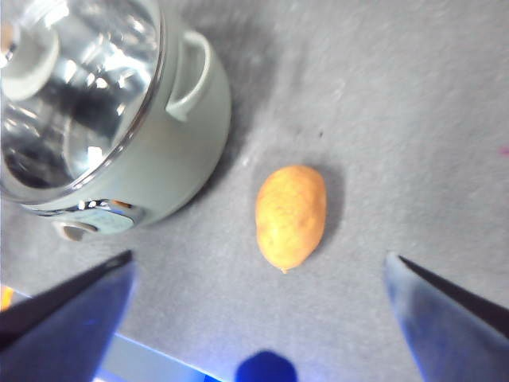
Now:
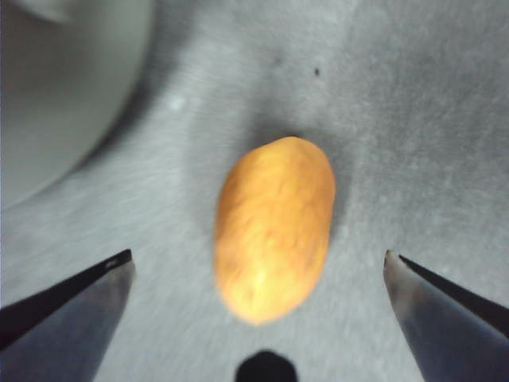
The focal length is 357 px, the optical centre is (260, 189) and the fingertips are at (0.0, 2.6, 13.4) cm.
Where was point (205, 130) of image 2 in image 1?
[260, 173]
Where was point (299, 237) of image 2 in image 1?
[294, 209]
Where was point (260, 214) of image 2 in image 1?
[274, 199]
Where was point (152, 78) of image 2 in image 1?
[232, 151]
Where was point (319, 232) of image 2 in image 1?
[307, 207]
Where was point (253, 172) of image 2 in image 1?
[271, 180]
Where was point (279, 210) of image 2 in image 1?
[283, 196]
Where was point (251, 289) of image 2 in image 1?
[271, 238]
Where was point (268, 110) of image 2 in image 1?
[294, 158]
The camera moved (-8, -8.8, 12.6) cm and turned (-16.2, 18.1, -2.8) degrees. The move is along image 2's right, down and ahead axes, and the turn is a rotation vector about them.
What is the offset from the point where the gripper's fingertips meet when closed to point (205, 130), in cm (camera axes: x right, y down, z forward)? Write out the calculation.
Match in image 1: (260, 173)
Lens distortion: small
Without the rotation = (260, 173) rotated by (16.2, -18.1, 2.8) degrees = (143, 60)
Parallax in y = 60 - 130 = -70 px
Pixels from centre = 60 - 189 = -129 px
Depth = (focal length × move down - pixels from centre × move ahead) / parallax = (357 × (-8.8) - (-129) × 12.6) / (-70) = (-3141.6 - (-1625.4)) / (-70) = -1516.2 / (-70) = 21.7 cm
Right of the camera = (x - centre x) × depth / focal length = (205 - 260) × 21.7 / 357 = -3.3 cm
Down from the camera = (y - centre y) × depth / focal length = (130 - 189) × 21.7 / 357 = -3.6 cm
Offset = (right, down, depth) - fingertips = (-3.3, -3.6, 21.7) - (0.0, 2.6, 13.4) = (-3.3, -6.2, 8.3) cm
Between the fingers? no
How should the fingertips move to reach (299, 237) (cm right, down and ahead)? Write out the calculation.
Match in image 1: (294, 209)
Lens distortion: small
Without the rotation = (294, 209) rotated by (16.2, -18.1, 2.8) degrees = (180, 104)
Parallax in y = 104 - 237 = -133 px
Pixels from centre = 104 - 189 = -85 px
Depth = (focal length × move down - pixels from centre × move ahead) / parallax = (357 × (-8.8) - (-85) × 12.6) / (-133) = (-3141.6 - (-1071)) / (-133) = -2070.6 / (-133) = 15.6 cm
Right of the camera = (x - centre x) × depth / focal length = (299 - 260) × 15.6 / 357 = 1.7 cm
Down from the camera = (y - centre y) × depth / focal length = (237 - 189) × 15.6 / 357 = 2.1 cm
Offset = (right, down, depth) - fingertips = (1.7, 2.1, 15.6) - (0.0, 2.6, 13.4) = (1.7, -0.5, 2.2) cm
Between the fingers? no
